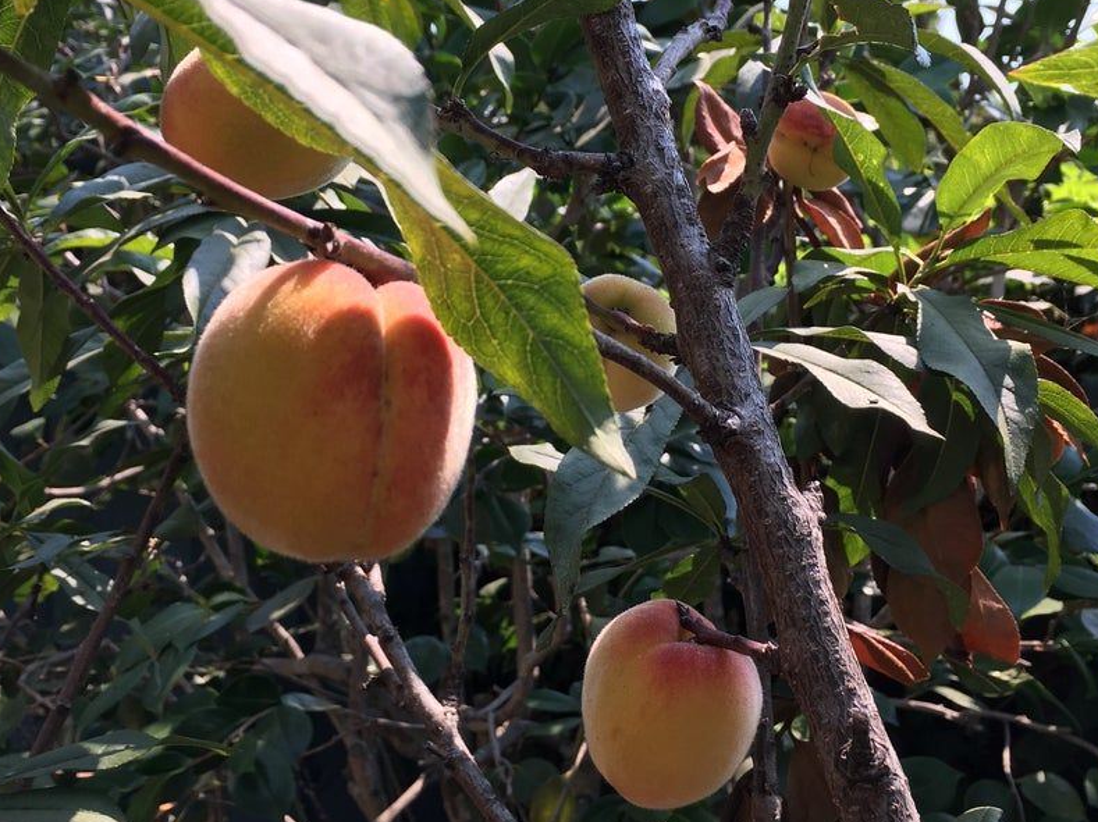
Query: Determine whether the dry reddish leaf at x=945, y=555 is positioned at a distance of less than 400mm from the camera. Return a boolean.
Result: False
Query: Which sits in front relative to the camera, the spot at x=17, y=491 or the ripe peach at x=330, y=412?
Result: ripe peach at x=330, y=412
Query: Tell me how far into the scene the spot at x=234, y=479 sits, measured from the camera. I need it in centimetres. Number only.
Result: 53.6
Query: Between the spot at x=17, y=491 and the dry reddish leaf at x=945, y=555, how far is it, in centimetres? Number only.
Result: 45.8
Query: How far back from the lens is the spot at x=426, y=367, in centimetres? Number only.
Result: 54.9
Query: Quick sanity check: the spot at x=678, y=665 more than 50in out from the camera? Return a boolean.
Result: False
